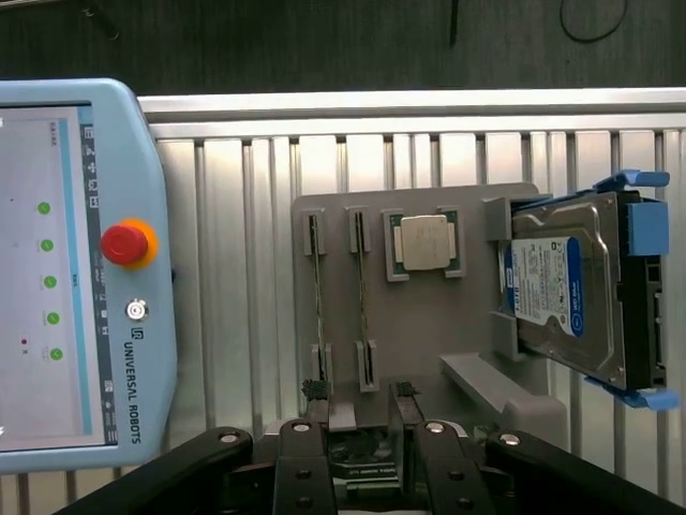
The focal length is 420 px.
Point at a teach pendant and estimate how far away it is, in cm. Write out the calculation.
Position in the image: (76, 268)
Opposite edges: (88, 79), (88, 468)
Apparent size = 468 − 79 = 389 px
True size ≈ 29.4 cm
Depth = focal length × true size / apparent size = 420 × 29.4 / 389 = 31.7 cm
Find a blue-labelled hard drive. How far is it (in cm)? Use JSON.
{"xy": [569, 289], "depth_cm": 25.0}
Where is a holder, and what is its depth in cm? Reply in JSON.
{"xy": [418, 323], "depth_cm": 35.4}
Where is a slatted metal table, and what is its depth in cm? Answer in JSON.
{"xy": [236, 268], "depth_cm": 35.7}
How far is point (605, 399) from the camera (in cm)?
37.2
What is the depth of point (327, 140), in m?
0.358
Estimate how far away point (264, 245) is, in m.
0.358
